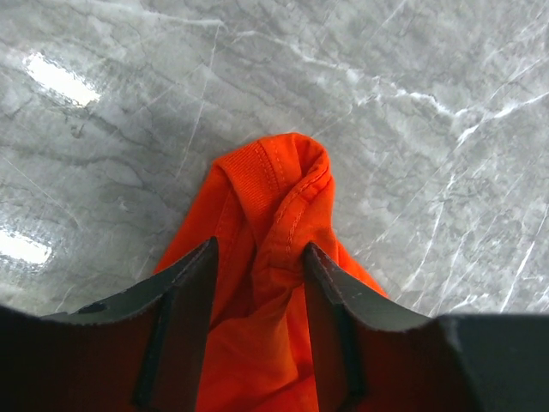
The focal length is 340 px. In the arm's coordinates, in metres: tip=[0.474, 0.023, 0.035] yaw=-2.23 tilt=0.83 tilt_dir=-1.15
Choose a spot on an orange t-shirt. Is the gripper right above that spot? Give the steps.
Orange t-shirt: at (270, 193)
Spot straight below the gripper: (259, 248)
Error right in the image ≈ 0.005 m
Error up in the image ≈ 0.024 m
Image right, in the arm's axes = (cos(yaw), sin(yaw)) = (cos(-2.23), sin(-2.23)) = (-0.612, -0.790)
Image up, in the arm's axes = (-sin(yaw), cos(yaw)) = (0.790, -0.612)
Move = error right × image right + error up × image up = 0.005 × (-0.612, -0.790) + 0.024 × (0.790, -0.612) = (0.016, -0.019) m
Goal = tip + move = (0.474, 0.023) + (0.016, -0.019) = (0.490, 0.004) m
Length of the move = √(0.016² + (-0.019)²) = 0.025 m
Lined up (within 0.02 m)? 0.025 ≥ 0.02, so no
